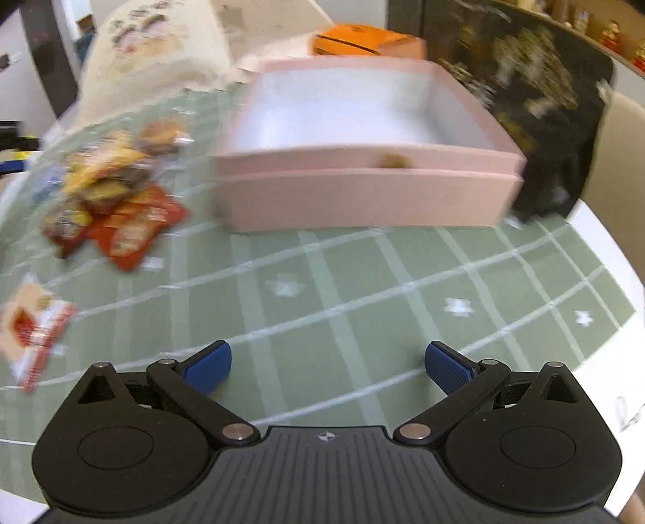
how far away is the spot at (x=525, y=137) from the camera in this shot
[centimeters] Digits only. 18.2
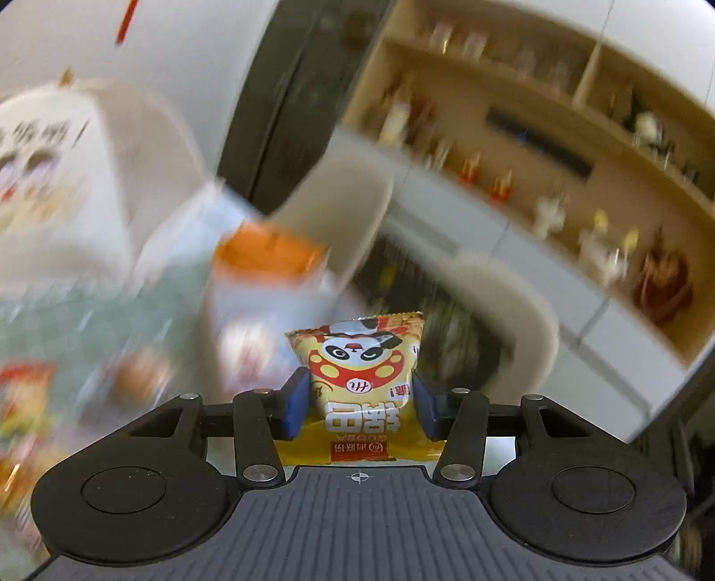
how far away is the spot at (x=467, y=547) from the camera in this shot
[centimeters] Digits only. 4.0
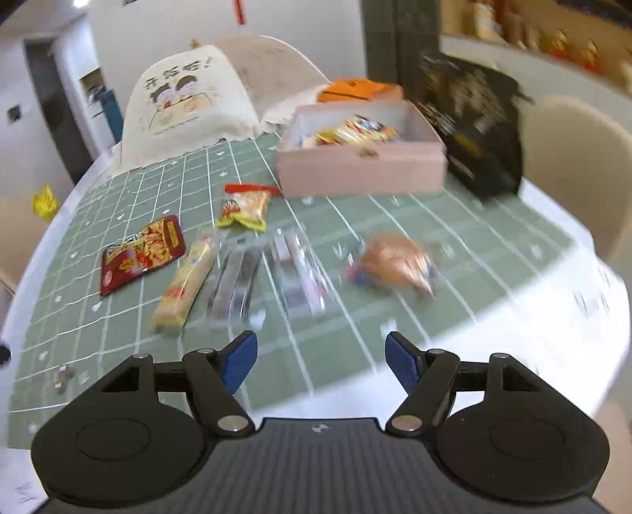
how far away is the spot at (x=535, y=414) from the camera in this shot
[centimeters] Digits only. 4.7
